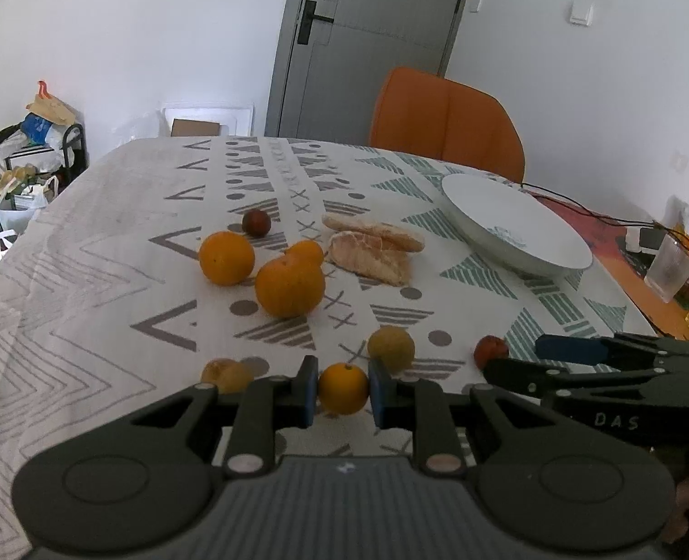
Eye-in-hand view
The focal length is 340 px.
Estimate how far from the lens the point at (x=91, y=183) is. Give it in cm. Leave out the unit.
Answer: 30.4
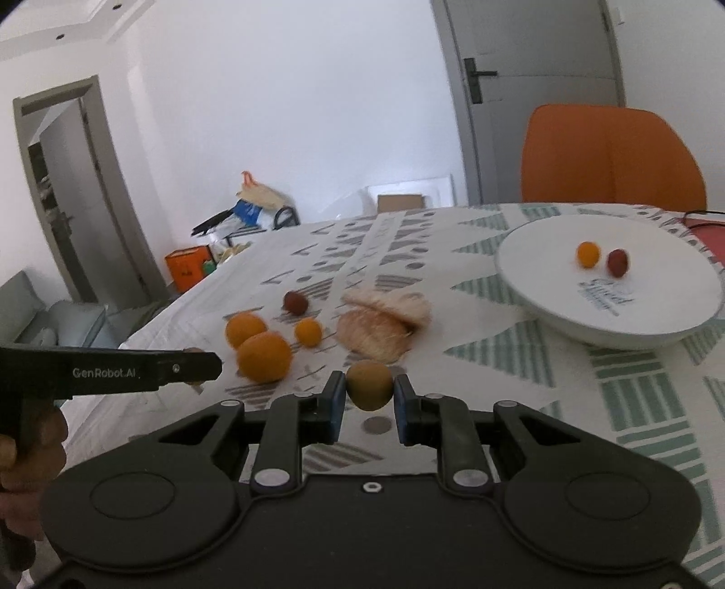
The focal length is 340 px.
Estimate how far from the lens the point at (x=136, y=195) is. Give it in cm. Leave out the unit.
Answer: 214.1
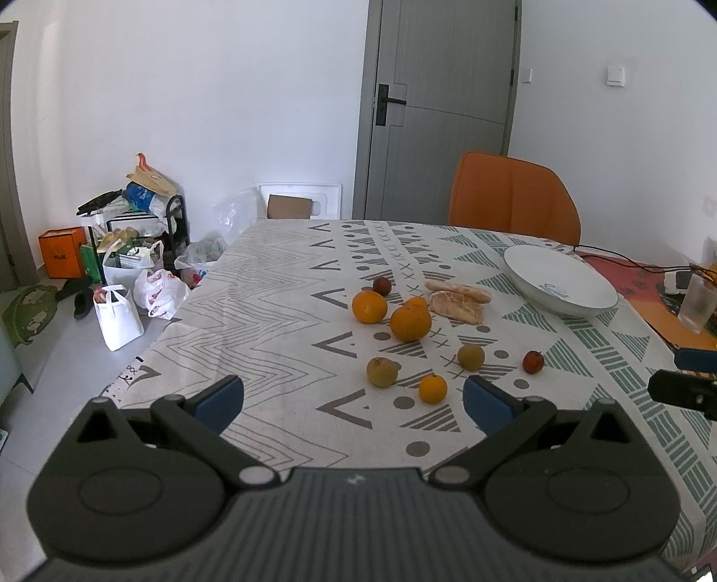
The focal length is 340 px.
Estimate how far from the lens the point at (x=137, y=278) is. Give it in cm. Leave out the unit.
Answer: 142.2
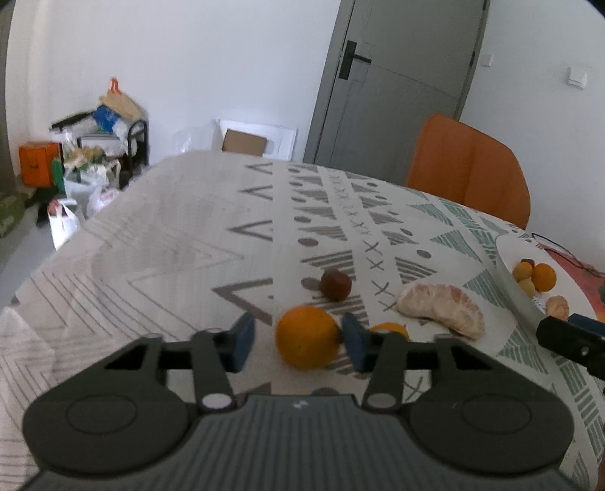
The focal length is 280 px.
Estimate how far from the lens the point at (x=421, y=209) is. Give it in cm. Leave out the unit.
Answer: 39.3
